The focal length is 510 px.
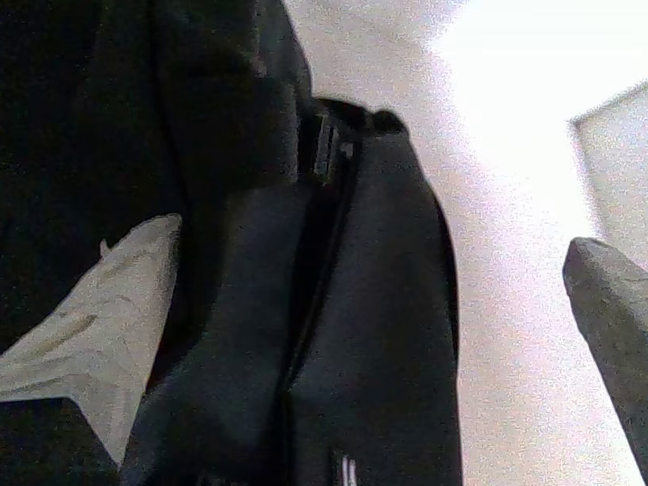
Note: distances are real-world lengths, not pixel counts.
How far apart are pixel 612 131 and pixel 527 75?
145 mm

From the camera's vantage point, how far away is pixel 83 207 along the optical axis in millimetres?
188

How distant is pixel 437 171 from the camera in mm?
463

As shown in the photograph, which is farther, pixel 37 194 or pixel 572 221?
pixel 572 221

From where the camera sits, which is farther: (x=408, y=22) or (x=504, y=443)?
(x=408, y=22)

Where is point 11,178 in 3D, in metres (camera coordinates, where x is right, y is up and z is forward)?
(-0.120, 0.025, 0.198)

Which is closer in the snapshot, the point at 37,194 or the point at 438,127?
the point at 37,194

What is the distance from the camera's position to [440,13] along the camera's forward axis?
0.485 metres

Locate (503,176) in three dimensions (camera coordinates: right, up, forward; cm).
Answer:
(18.5, 6.8, 52.3)

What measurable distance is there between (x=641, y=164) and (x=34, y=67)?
63.6cm

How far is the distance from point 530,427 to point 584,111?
43.3 centimetres

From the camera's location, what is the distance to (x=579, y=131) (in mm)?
665

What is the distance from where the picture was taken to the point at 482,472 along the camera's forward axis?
0.364 m

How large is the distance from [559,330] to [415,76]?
0.283m

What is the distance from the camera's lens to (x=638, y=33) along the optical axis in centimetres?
53.7

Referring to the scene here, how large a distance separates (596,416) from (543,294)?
0.411 ft

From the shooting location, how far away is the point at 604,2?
491 millimetres

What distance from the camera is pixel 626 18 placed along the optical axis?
0.513 meters

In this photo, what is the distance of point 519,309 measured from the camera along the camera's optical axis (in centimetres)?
46.0

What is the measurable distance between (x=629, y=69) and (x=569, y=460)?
44.3cm

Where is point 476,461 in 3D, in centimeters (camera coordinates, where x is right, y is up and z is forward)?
(11.2, -16.0, 36.5)

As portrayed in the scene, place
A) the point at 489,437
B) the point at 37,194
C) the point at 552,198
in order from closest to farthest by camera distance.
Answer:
the point at 37,194
the point at 489,437
the point at 552,198

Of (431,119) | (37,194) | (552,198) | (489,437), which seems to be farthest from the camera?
(552,198)
